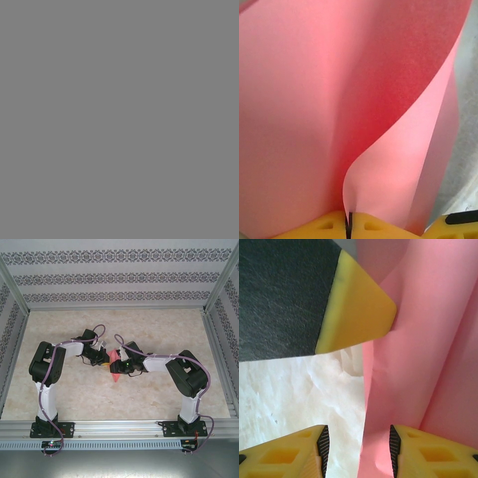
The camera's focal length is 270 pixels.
How much lateral travel brings the tool tip in line with the sheet @ x=302, y=97 in centimeters? 1.1 cm to the left
Could you estimate how far the sheet @ x=302, y=97 is from the camera in centimeters? ~6.6 cm
